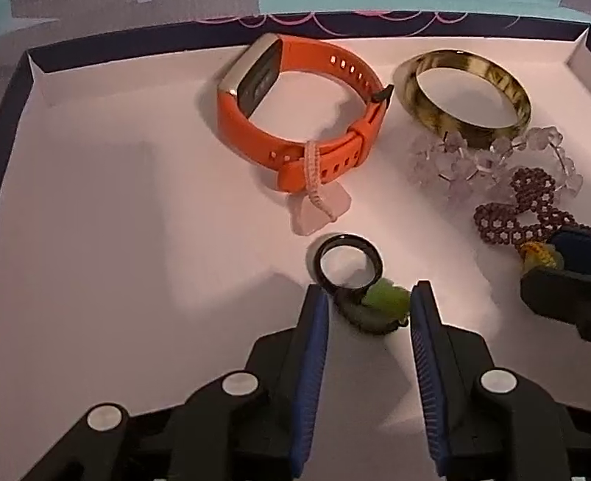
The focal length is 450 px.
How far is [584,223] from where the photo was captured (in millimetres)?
160

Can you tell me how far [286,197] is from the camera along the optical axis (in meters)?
0.16

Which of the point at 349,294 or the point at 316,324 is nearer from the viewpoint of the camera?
the point at 316,324

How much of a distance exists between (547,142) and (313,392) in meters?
0.14

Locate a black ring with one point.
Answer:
(347, 262)

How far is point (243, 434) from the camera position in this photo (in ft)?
0.25

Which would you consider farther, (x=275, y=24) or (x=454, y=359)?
(x=275, y=24)

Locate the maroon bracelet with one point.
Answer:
(522, 208)

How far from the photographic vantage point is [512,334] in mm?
135

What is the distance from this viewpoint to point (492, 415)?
72 millimetres

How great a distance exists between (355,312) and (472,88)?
0.13 meters

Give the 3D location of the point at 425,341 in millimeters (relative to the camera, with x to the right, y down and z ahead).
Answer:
(28, 23, 94)

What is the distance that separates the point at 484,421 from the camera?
7.2 cm

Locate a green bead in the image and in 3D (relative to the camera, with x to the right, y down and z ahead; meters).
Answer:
[388,296], at (0.028, 0.017, 0.133)

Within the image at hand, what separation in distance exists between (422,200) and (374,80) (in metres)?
0.05

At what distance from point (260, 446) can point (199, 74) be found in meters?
0.16

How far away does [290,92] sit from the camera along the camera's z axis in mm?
187

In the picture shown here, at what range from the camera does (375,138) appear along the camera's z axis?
6.60 inches

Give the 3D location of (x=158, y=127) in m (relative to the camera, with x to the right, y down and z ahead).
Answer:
(-0.056, -0.043, 0.171)

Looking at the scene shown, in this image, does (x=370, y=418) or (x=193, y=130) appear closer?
(x=370, y=418)
